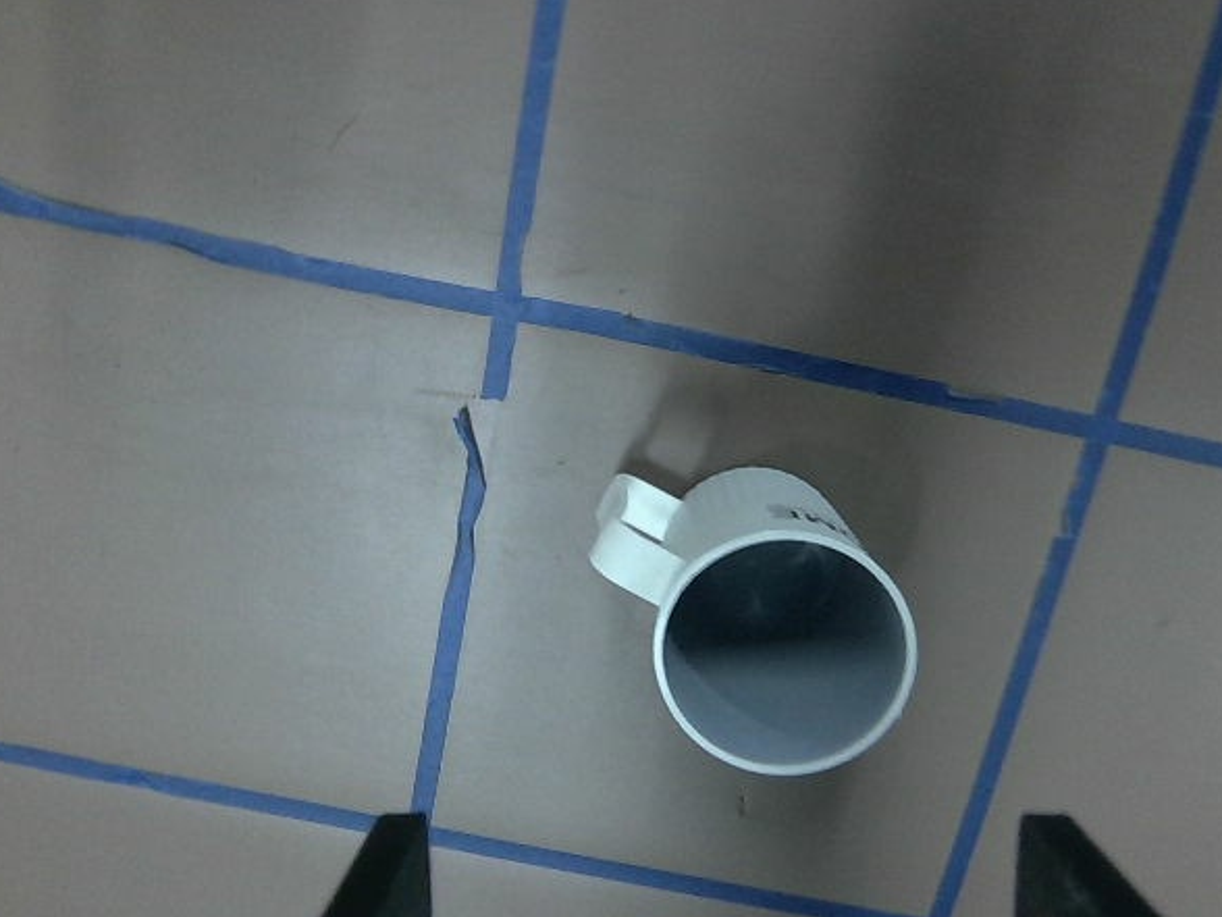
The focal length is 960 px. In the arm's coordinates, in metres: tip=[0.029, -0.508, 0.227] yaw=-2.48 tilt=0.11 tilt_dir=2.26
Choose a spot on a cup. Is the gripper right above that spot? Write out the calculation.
Cup: pixel (786, 641)
Where the gripper would land: (681, 564)
Error right in the image: about 0.045 m
Error up in the image: about -0.058 m
Image right, in the arm's axes = (cos(yaw), sin(yaw)) = (cos(-2.48), sin(-2.48)) = (-0.789, -0.614)
Image up, in the arm's axes = (-sin(yaw), cos(yaw)) = (0.614, -0.789)
Move = error right * image right + error up * image up = 0.045 * (-0.789, -0.614) + (-0.058) * (0.614, -0.789) = (-0.071, 0.018) m
New position = tip + move = (0.029, -0.508) + (-0.071, 0.018) = (-0.042, -0.490) m
Distance to move = sqrt((-0.071)^2 + 0.018^2) = 0.073 m
Lined up (within 0.02 m)? 0.073 >= 0.02, so no
